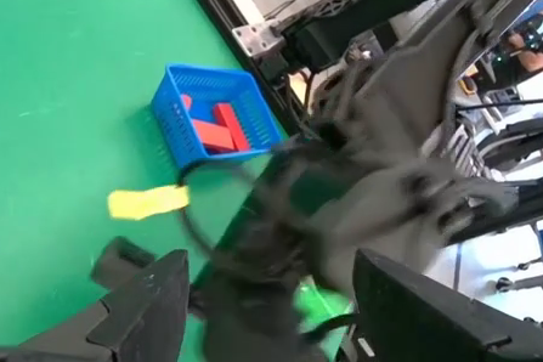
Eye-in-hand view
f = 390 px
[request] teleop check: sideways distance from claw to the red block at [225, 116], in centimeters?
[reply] 2.4 centimeters left.
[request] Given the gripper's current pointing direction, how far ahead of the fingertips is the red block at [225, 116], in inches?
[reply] ~16.3 inches.
